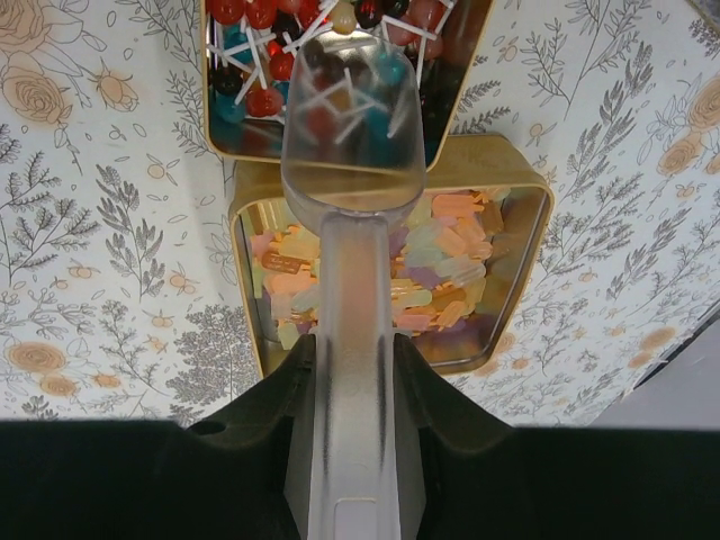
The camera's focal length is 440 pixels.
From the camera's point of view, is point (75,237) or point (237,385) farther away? point (237,385)
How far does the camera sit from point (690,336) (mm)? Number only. 533
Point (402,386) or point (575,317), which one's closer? point (402,386)
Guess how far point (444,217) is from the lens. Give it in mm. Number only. 302
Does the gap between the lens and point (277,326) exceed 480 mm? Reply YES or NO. NO
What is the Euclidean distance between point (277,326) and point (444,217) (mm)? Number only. 151
